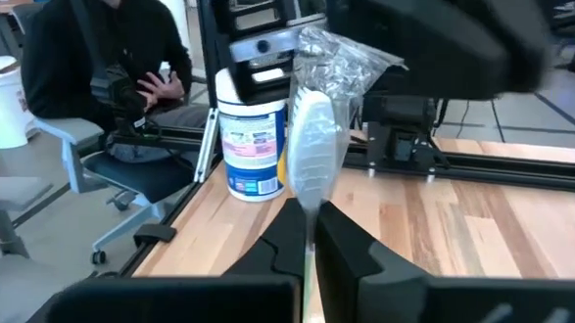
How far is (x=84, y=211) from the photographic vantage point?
1.84 meters

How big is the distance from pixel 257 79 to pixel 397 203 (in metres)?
0.45

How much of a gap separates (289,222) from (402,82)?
7.2 centimetres

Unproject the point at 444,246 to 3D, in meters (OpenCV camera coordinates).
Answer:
(0.226, 0.122, 0.464)

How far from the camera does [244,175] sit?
20.66 inches

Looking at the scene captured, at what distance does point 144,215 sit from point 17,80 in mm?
1906

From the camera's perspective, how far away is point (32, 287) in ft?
2.10

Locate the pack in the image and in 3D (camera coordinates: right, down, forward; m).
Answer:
(312, 147), at (0.008, -0.004, 0.100)

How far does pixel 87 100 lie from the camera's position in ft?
3.54

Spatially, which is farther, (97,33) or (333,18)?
(97,33)

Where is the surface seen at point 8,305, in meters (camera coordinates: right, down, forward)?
(-0.547, 0.283, 0.606)

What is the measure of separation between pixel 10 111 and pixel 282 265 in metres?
3.33

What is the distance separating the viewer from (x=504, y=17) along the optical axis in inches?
3.31

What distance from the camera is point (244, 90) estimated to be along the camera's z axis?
166mm

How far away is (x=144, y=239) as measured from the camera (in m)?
0.47

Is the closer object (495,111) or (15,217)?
(15,217)

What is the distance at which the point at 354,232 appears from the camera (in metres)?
0.08

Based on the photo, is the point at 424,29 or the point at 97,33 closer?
the point at 424,29
